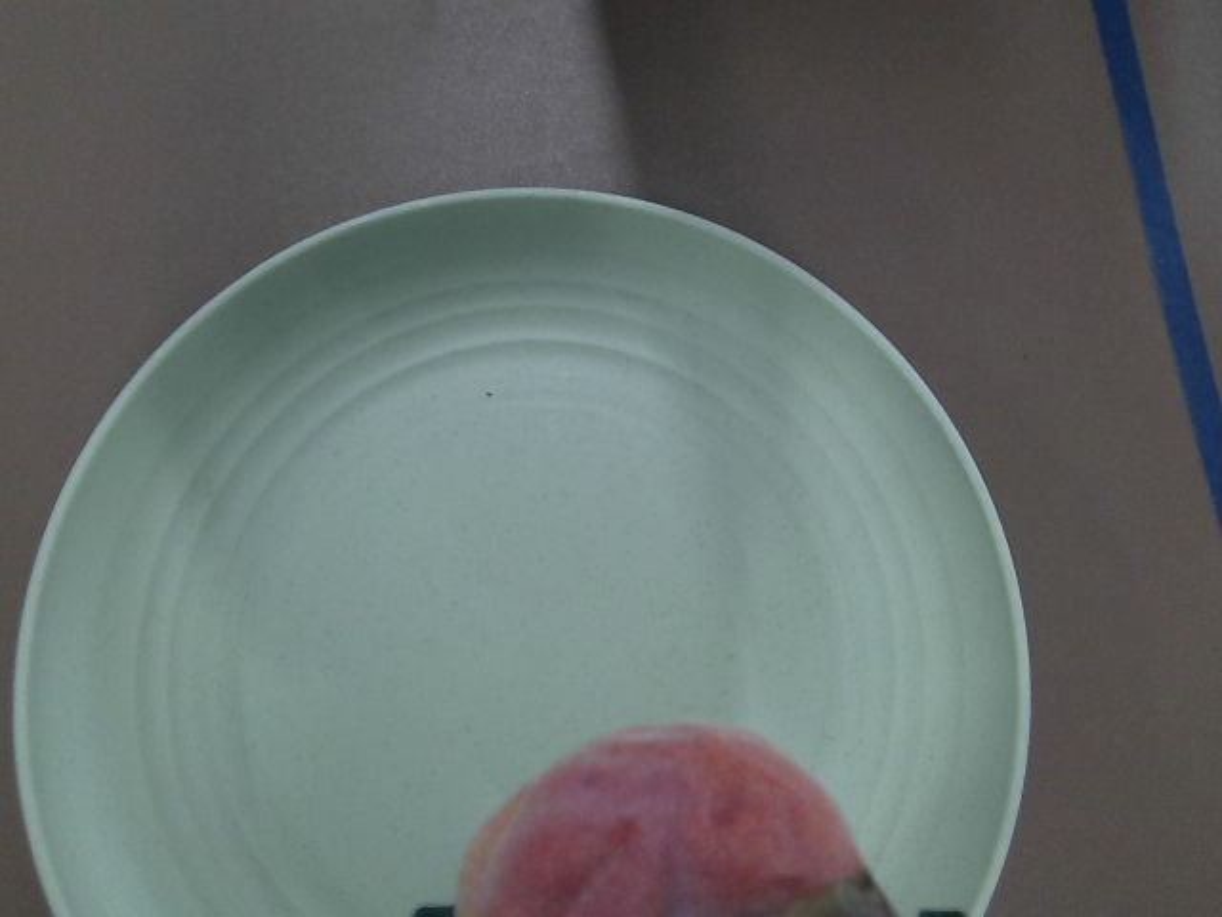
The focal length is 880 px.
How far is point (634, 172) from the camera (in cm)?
24.6
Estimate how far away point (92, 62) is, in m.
0.244
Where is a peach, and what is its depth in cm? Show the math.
Pixel: (690, 820)
Endpoints: (489, 820), (842, 820)
Size in the image = 842 − 489 = 353 px
Actual size ≈ 8.5 cm
Distance from the camera = focal length × actual size / size in the image = 880 × 8.5 / 353 = 21.2 cm
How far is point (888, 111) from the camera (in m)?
0.252
